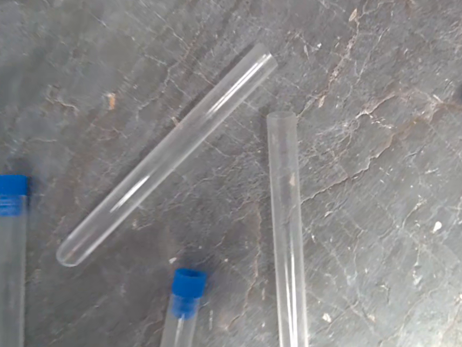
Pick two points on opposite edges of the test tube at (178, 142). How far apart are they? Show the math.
True span ≈ 15.0 cm
Edge pixels: (59, 262), (268, 53)
Span in the image = √((268 - 59)² + (262 - 53)²) = 296 px
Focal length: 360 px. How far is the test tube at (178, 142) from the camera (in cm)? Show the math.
Depth = focal length · true span / span in the image = 360 · 15.0 / 296 = 18.2 cm
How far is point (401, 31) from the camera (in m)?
0.193
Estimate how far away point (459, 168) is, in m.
0.185
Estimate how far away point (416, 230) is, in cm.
18.5
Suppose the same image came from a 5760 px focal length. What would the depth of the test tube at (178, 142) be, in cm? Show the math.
Depth = focal length · true span / span in the image = 5760 · 15.0 / 296 = 291.9 cm
